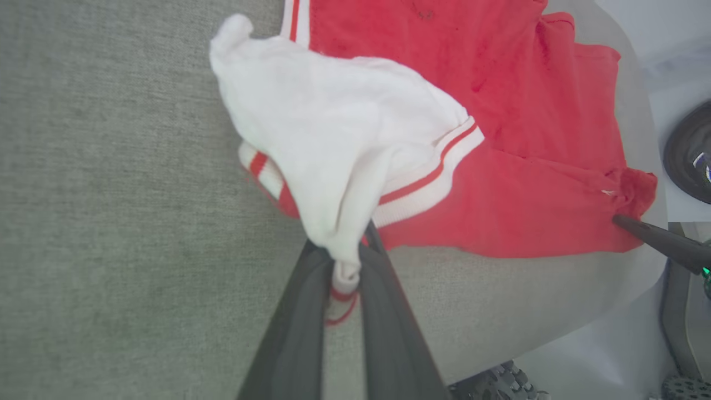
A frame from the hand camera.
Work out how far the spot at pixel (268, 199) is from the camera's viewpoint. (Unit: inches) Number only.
5.4
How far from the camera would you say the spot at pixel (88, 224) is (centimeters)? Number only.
10.6
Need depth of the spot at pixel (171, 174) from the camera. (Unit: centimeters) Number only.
12.0
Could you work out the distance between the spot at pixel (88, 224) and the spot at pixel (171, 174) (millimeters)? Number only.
36
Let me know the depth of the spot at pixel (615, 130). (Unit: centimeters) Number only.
31.5
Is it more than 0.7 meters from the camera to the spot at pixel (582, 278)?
No
